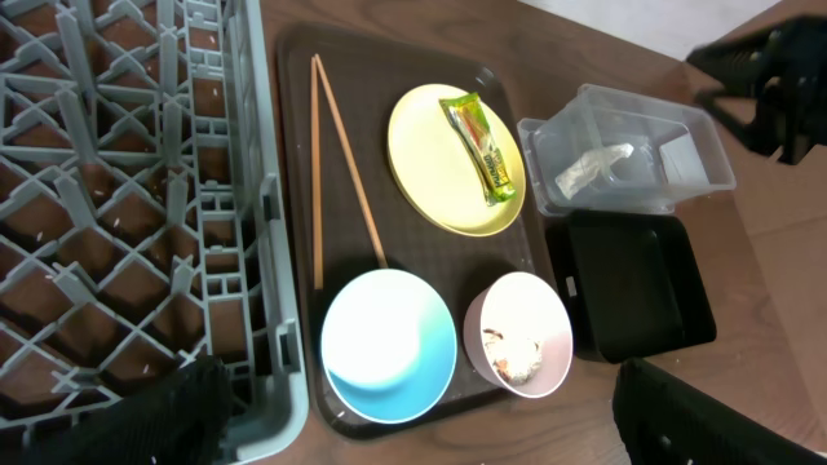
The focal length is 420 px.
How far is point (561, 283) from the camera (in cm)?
50.8
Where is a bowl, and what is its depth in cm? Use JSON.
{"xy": [389, 333], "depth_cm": 37.7}
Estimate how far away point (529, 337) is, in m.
0.455
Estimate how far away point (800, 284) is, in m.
0.778
